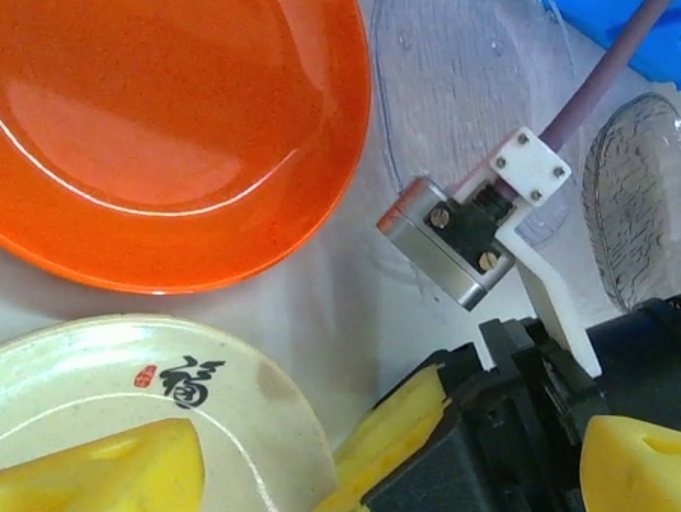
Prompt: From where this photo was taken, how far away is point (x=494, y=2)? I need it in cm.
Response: Roughly 29.3 centimetres

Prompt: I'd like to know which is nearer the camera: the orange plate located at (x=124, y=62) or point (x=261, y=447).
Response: The orange plate located at (x=124, y=62)

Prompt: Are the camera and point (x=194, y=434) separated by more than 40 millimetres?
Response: Yes

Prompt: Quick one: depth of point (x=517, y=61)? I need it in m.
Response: Roughly 0.303 metres

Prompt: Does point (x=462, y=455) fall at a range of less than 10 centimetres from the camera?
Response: No

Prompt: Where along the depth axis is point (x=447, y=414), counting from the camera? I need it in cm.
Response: Roughly 17.4 centimetres

